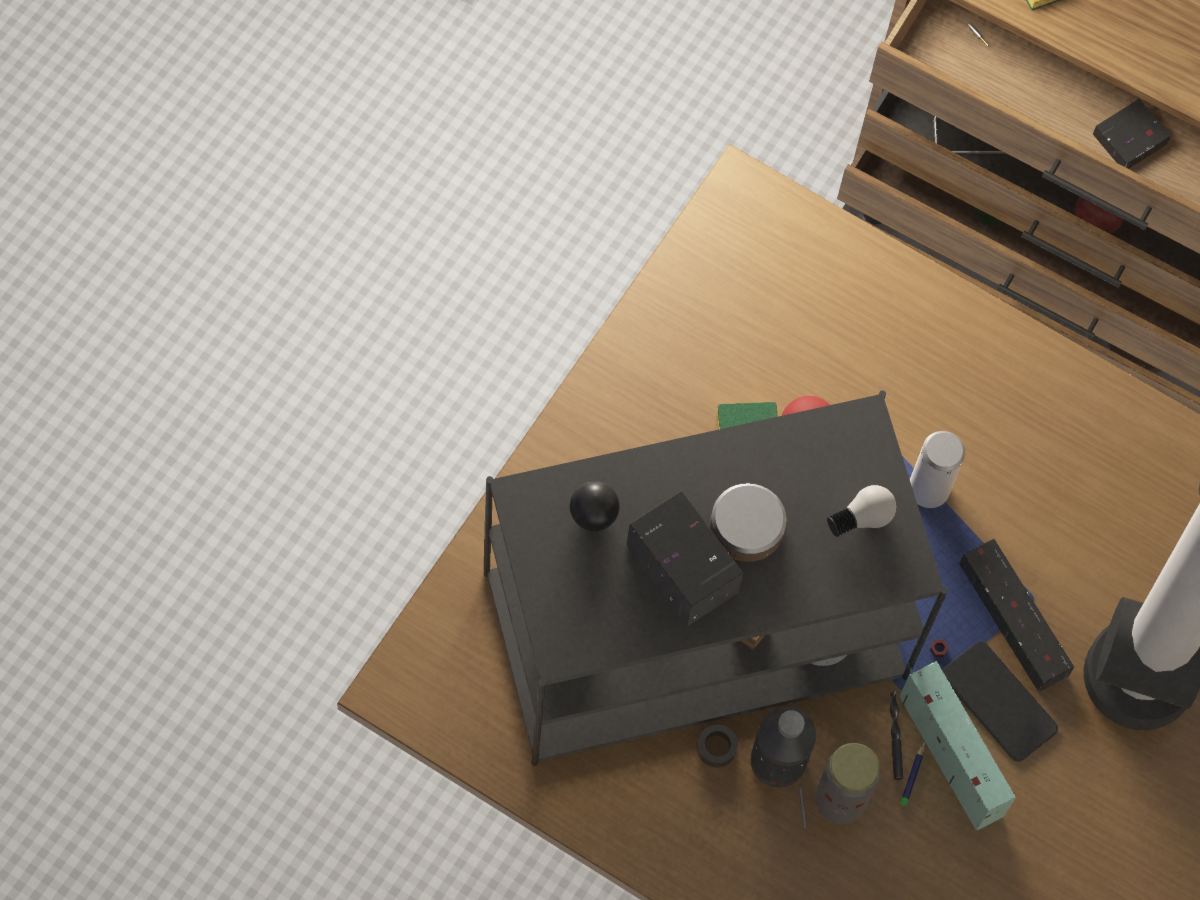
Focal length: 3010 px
Operator: How far is it from the bulb located at (865, 511) over to the ball located at (594, 506) in metres? Just the number.
Robot: 0.31
Operator: Estimate, in the real 3D scene, the distance from pixel (689, 830) to the phone located at (1000, 701). Report lengths in metres. Just the number.
Robot: 0.42
Operator: I'm wondering how far the box located at (684, 558) is from pixel (1057, 643). Report lengths in metres. Just the number.
Robot: 0.60
Operator: distance camera the box located at (684, 558)
Report lengths in metres. Just the number.
Robot: 3.34
